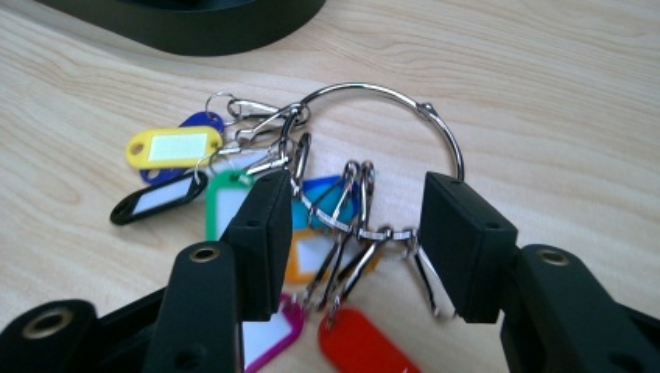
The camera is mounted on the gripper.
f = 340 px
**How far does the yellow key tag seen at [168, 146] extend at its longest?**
4.8 cm

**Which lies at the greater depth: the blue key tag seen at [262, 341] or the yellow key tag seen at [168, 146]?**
The yellow key tag

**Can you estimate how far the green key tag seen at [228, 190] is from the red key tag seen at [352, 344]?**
7.7 cm

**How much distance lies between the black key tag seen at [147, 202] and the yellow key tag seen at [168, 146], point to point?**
2.9 cm

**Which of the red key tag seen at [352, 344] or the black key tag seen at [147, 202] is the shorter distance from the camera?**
The red key tag

